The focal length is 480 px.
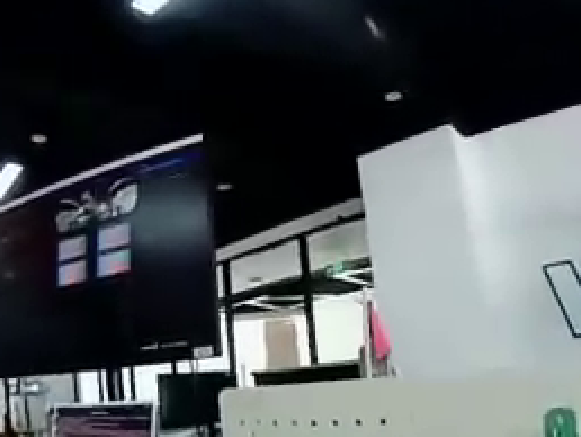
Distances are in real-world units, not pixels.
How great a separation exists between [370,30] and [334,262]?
7.170 ft

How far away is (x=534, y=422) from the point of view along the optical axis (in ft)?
0.950

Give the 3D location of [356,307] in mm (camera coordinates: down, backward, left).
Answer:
(732, -3888, -553)

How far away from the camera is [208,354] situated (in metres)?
0.644

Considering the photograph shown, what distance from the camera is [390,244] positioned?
2998mm

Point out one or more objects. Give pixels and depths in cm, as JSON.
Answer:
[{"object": "dark screen", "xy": [88, 266], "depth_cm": 75.1}, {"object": "white wall", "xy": [543, 217], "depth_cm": 257.8}]

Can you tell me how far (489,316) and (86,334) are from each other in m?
2.321

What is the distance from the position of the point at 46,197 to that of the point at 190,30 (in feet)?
5.926

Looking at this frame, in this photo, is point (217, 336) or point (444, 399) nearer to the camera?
point (444, 399)

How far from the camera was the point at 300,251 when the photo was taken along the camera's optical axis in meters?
4.395

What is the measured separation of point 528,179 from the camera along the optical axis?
105.93 inches

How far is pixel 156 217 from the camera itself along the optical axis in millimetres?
735

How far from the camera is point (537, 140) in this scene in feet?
8.832

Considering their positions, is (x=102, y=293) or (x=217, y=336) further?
(x=102, y=293)

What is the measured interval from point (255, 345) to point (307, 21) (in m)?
3.182

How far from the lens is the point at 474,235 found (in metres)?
2.648

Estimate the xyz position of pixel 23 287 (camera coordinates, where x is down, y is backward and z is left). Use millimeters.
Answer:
(106, -788, 498)

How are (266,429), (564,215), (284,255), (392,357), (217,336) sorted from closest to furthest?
(266,429), (217,336), (564,215), (392,357), (284,255)
